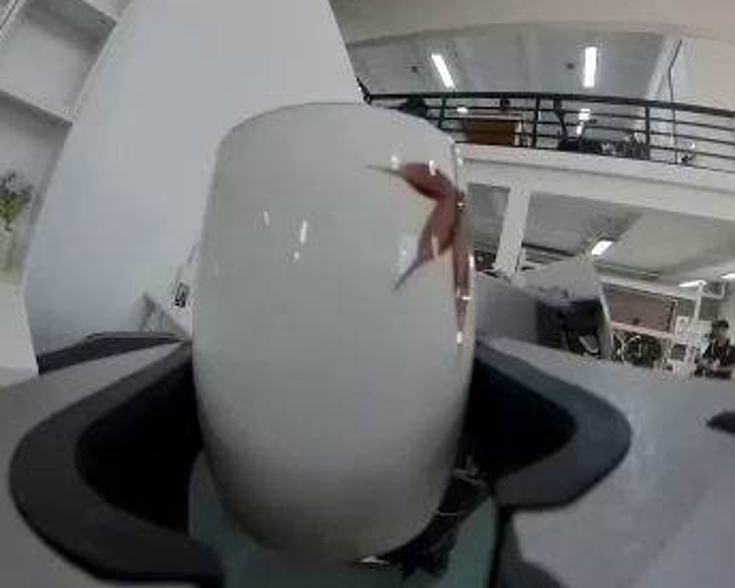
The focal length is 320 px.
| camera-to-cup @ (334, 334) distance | 6 centimetres |
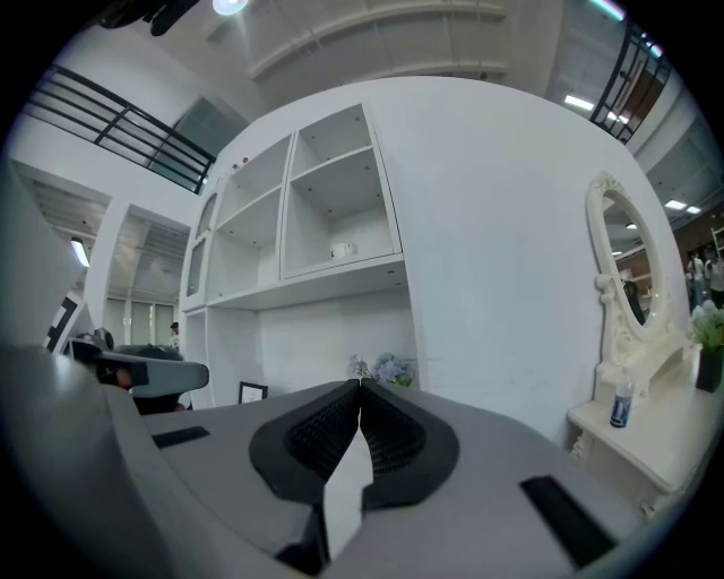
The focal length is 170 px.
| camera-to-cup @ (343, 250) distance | 46 centimetres |
